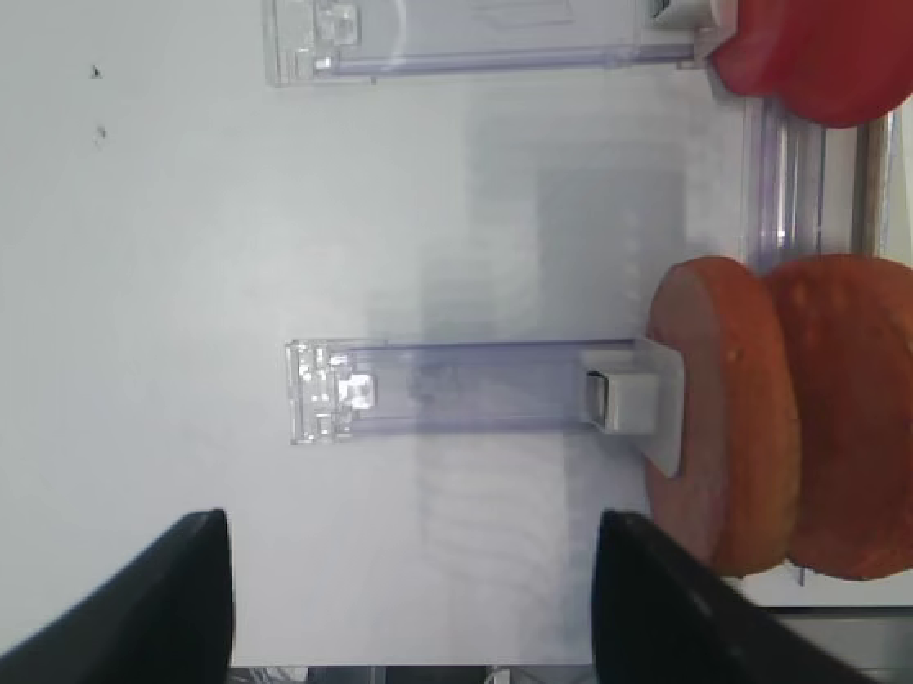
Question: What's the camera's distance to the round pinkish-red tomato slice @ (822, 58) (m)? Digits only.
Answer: 0.227

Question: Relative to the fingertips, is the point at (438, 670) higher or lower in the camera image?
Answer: lower

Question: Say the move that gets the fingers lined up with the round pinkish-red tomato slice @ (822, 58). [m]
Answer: 0.117 to the right, then 0.065 up

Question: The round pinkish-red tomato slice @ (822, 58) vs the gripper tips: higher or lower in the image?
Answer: higher

